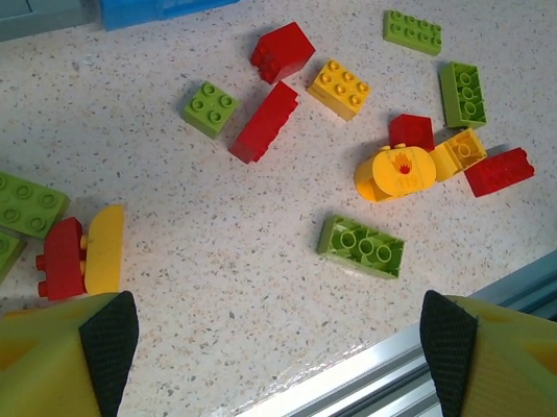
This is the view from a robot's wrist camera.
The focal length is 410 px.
Distance from the claw tips to the upturned green brick at [360, 246] is estimated at 0.247 m.
With respect to the gripper tips, the lateral displacement of the long red brick at [265, 121] is 0.012 m left.
Depth-wise, along the approach, the long red brick at [265, 121] lies in front of the fingers by 0.225 m.
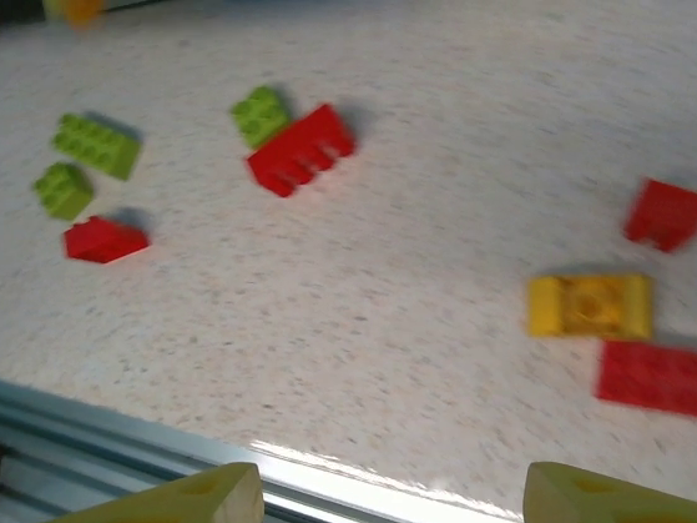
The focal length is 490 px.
Distance from the claw tips to the small green brick at [64, 189] is estimated at 0.379 m.
With respect to the gripper tips, the lateral displacement of the long red brick at [302, 150] is 0.051 m left.
Depth-wise, along the approach, the red sloped brick at [105, 239] lies in front of the fingers by 0.248 m.
